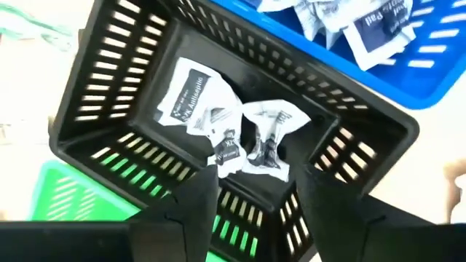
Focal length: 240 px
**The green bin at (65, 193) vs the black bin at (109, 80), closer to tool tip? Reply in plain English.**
The jaws are nearer to one of the green bin at (65, 193) and the black bin at (109, 80), namely the black bin.

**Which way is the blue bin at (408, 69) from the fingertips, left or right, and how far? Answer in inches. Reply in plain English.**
The left/right displacement of the blue bin at (408, 69) relative to the tool tip is 2.8 inches to the right.

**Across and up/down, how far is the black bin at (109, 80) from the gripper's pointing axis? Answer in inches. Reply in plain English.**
The in-plane displacement from the gripper axis to the black bin at (109, 80) amounts to 3.3 inches to the left and 1.4 inches up.

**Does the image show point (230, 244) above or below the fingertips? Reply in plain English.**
Point (230, 244) appears below the fingertips in the image.

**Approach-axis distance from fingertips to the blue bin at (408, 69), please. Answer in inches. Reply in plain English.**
In the pointing direction, the distance still to close between the jaws and the blue bin at (408, 69) is 0.7 inches.

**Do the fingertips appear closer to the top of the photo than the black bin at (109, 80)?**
No.

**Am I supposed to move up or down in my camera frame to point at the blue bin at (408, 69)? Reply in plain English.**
For pointing at the blue bin at (408, 69), the required shift in the wrist image is up.

